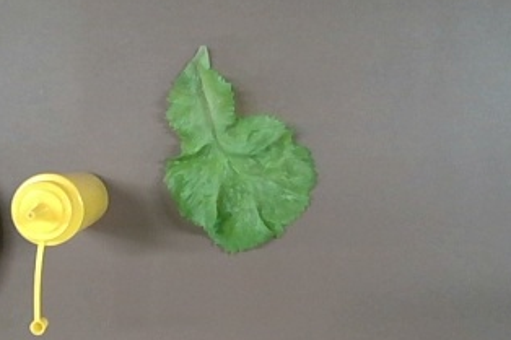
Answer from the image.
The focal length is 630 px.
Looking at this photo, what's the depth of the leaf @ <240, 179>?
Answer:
I'd say 53.0 cm.
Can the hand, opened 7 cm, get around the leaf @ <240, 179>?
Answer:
no
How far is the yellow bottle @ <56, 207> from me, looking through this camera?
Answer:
Estimated at 40.1 cm.
